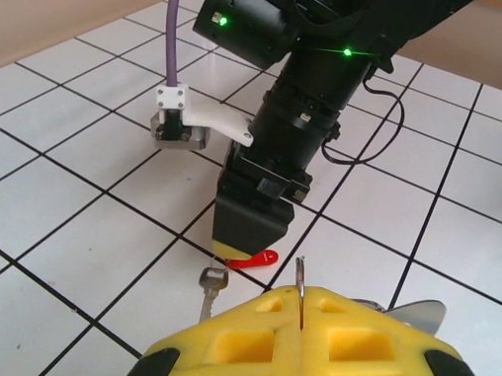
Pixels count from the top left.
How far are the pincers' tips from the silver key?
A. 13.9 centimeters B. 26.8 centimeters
B. 26.8 centimeters
